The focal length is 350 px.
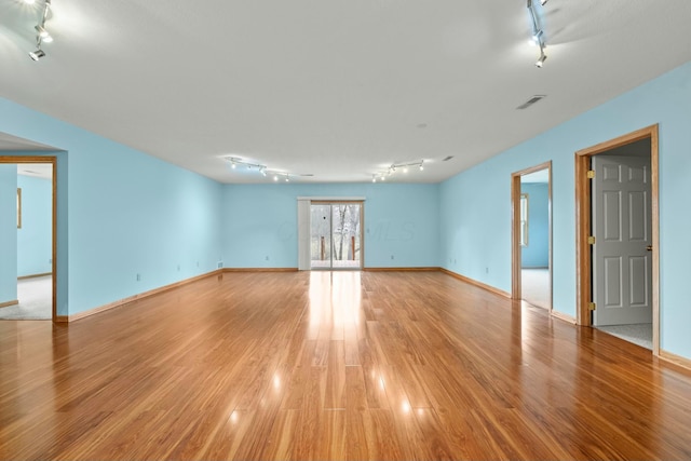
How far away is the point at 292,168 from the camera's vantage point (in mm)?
7484

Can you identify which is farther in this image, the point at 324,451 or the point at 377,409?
the point at 377,409

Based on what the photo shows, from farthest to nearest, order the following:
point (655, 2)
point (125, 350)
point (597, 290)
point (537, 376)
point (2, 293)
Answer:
point (2, 293), point (597, 290), point (125, 350), point (537, 376), point (655, 2)

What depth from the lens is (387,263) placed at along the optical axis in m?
9.80

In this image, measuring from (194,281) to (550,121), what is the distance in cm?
732

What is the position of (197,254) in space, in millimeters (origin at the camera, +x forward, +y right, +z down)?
(8055, -3429, 549)

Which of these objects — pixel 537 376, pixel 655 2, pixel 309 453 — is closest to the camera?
pixel 309 453

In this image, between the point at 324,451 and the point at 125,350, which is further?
the point at 125,350

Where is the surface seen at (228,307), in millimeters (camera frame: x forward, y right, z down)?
(5145, -1728, 1131)

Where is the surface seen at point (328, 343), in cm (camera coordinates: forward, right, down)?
(342, -16, 111)

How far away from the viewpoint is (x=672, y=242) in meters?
2.97

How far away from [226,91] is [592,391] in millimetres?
3847

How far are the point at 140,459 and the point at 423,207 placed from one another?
889 cm

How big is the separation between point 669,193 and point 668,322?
1.10 metres

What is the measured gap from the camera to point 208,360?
3.01 m

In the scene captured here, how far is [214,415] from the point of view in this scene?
2.10m

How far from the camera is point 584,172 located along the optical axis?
4.09m

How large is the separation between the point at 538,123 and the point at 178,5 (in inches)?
163

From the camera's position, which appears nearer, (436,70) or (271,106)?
(436,70)

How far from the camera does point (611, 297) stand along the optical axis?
13.4 feet

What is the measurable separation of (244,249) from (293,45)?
7.84 m

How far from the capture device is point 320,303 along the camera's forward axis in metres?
5.33

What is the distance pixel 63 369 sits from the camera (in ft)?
9.21
